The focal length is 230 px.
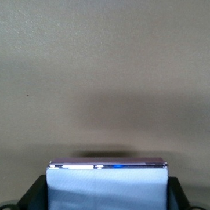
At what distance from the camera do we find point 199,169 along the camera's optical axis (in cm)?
17.1

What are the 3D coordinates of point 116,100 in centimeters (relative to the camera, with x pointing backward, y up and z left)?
(-16.8, 0.4, -0.9)

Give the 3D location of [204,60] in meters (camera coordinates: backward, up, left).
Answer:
(-0.159, 0.033, -0.073)

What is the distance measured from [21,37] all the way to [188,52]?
12.1cm

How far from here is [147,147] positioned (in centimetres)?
17.1

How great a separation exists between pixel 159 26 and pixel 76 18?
60 mm

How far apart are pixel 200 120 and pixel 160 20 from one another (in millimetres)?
80

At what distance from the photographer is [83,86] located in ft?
0.551

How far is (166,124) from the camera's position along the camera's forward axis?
16.8 centimetres

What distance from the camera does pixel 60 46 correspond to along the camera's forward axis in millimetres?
165

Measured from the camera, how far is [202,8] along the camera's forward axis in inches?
6.07

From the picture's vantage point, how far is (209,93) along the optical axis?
0.163m

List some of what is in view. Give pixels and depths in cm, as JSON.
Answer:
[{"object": "phone", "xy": [105, 198], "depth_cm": 13.5}]

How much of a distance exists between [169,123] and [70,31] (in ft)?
0.327

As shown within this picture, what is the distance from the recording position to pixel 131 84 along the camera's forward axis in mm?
165
